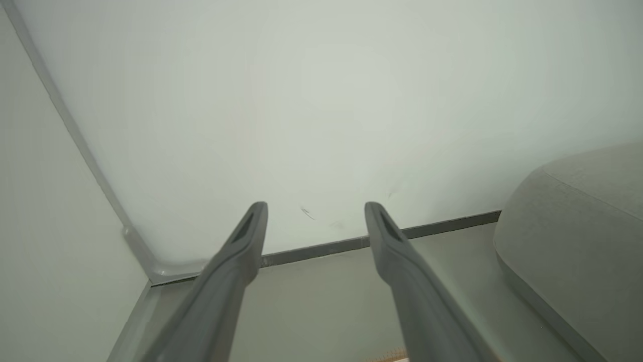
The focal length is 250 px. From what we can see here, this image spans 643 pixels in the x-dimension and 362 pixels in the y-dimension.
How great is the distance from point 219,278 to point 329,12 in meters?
0.618

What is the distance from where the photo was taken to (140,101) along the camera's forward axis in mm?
552

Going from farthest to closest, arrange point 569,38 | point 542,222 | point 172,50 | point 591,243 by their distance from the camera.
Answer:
point 569,38, point 172,50, point 542,222, point 591,243

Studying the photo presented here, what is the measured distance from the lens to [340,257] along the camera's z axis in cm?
80.6

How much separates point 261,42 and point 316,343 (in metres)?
0.703

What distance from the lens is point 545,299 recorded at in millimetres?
468

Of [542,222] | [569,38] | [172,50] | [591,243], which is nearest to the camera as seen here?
[591,243]

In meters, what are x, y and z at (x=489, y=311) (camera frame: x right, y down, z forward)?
(0.418, 0.298, 0.590)

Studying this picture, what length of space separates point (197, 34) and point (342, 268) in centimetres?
71.4

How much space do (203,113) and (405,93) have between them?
19.97 inches

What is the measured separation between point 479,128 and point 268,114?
1.956ft

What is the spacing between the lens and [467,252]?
30.02 inches

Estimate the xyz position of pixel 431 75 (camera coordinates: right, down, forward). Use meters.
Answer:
(0.279, -0.295, 0.608)

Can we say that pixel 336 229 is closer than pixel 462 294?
No

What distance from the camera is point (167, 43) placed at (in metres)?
0.511

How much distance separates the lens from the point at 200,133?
601 millimetres

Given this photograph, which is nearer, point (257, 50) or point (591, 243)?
point (591, 243)

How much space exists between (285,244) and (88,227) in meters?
0.495

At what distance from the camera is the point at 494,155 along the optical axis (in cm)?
73.8

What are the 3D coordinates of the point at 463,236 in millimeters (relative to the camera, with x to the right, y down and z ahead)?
(488, 153, 827)

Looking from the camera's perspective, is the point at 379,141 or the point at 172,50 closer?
the point at 172,50

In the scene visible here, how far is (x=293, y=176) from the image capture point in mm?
686

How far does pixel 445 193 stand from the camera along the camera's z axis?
0.782 meters
